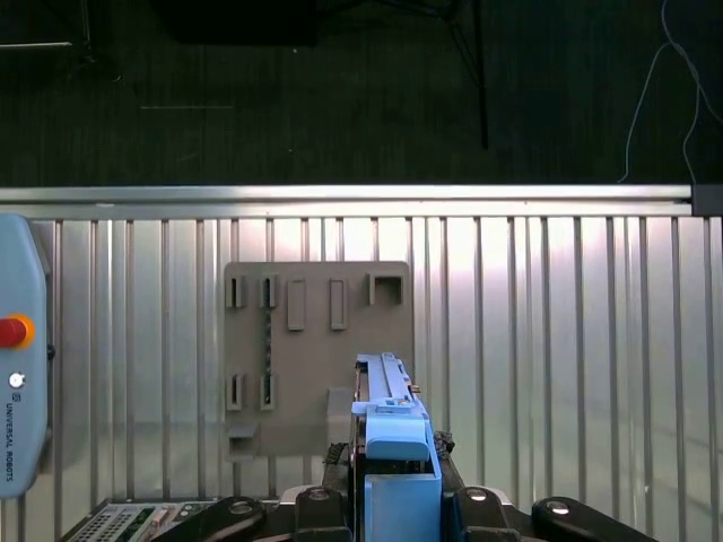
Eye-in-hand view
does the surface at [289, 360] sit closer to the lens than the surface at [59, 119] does yes
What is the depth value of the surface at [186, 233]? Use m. about 0.50 metres
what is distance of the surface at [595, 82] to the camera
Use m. about 1.38 metres
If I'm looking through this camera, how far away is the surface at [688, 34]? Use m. about 1.40 metres
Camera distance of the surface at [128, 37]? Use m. about 1.31 metres
